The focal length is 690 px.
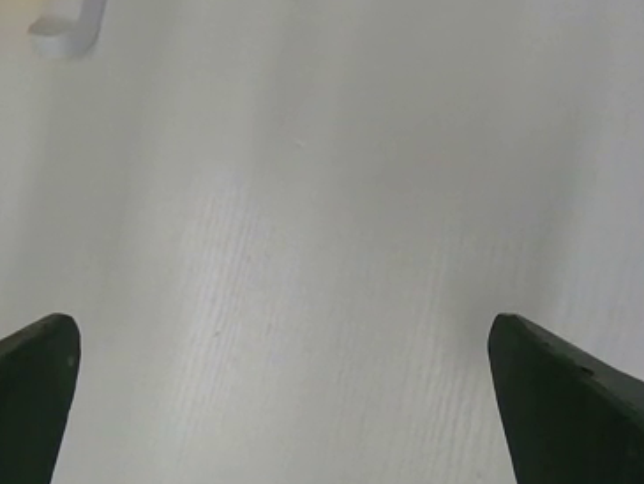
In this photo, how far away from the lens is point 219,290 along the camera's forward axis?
376mm

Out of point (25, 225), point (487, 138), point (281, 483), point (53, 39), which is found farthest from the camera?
point (25, 225)

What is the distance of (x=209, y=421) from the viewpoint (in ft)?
1.228

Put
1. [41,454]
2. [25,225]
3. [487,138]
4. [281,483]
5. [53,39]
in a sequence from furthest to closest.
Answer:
[25,225] → [53,39] → [281,483] → [487,138] → [41,454]

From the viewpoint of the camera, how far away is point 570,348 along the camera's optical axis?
0.122 metres

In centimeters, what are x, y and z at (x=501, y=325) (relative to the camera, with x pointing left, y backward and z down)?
(-3.8, -14.7, 1.8)

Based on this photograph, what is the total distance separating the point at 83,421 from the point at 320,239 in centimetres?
18.4

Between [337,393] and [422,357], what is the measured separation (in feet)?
0.156

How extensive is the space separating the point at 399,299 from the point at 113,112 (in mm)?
205

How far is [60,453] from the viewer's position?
1.350 ft

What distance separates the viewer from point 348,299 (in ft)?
1.142

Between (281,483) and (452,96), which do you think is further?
(281,483)

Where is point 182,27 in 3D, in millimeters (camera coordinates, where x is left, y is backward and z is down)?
(80, -392, -123)

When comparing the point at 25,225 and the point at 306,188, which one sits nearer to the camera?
the point at 306,188

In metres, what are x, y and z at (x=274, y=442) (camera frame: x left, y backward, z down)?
(0.025, -0.360, 0.104)

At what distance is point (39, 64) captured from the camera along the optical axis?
0.432 metres

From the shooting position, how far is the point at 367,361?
0.343 meters

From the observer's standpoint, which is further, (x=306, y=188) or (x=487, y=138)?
(x=306, y=188)

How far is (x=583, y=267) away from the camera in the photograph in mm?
308

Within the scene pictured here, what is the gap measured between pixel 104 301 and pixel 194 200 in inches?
3.30

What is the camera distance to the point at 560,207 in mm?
313

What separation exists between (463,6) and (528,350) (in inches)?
9.67

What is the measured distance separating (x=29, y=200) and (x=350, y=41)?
0.744ft
